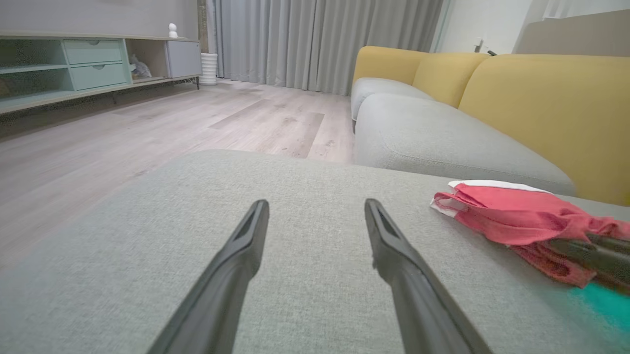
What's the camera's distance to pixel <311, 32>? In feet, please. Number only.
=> 10.4
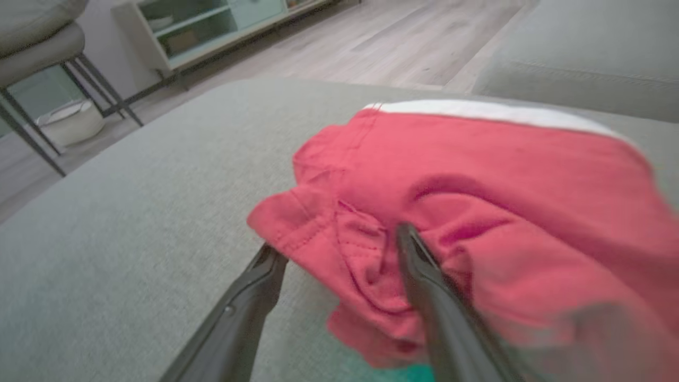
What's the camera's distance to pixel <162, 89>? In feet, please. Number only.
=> 5.9
